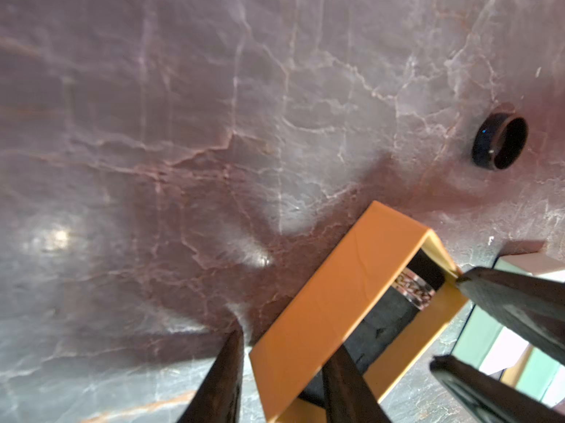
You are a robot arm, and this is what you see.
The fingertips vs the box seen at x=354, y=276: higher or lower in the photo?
Lower
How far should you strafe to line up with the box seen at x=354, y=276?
Right by 24 millimeters
